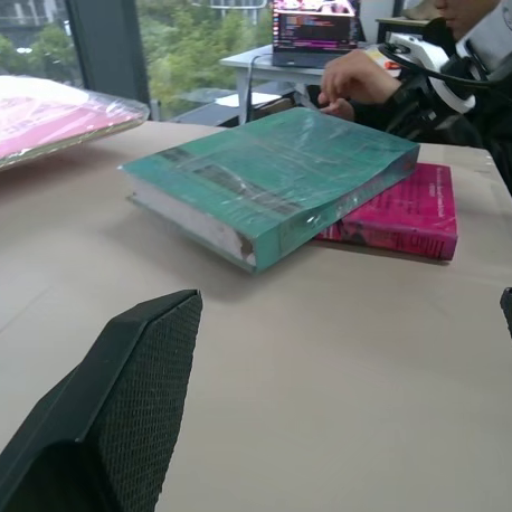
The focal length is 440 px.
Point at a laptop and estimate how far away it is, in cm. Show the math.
Location: (315, 32)
Opposite edges: (273, 34), (359, 34)
Size in the image = 359 - 273 = 86 px
True size ~ 19.7 cm
Distance = focal length * true size / size in the image = 440 * 19.7 / 86 = 100.8 cm
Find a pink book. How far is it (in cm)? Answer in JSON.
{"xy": [409, 218], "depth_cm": 38.7}
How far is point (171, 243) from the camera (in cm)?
37.3
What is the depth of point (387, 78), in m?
0.494
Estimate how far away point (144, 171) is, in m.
0.363
